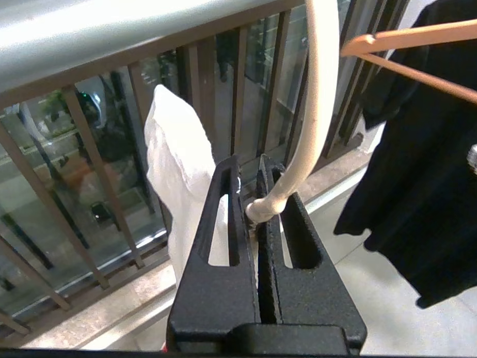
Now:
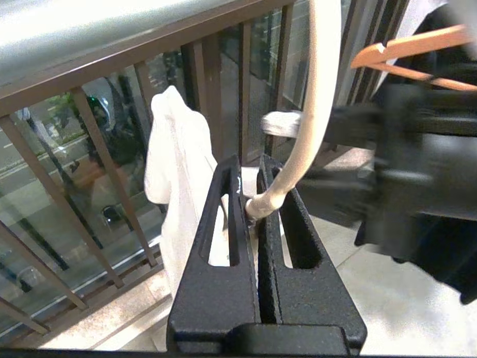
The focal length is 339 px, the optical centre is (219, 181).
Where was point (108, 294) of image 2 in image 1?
[93, 294]
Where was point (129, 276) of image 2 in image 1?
[115, 277]
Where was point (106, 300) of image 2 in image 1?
[91, 301]
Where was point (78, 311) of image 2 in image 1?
[62, 312]
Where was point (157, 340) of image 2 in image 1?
[142, 341]
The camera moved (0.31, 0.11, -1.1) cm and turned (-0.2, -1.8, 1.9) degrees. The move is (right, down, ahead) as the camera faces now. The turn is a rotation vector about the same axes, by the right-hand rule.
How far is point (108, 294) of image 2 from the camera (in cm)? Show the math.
Match in image 1: (93, 294)
Lens distortion: small
With the camera's turn undone = (93, 294) rotated by (0.2, 1.8, -1.9) degrees = (109, 295)
Shift in x = 109 − 108 = 1 px, too small to triangulate
Depth by eye ≈ 108.6 cm
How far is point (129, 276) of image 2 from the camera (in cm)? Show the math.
Match in image 1: (115, 277)
Lens distortion: small
With the camera's turn undone = (115, 277) rotated by (0.2, 1.8, -1.9) degrees = (130, 278)
Shift in y = 278 − 276 = 2 px, too small to triangulate
Depth by eye ≈ 111.3 cm
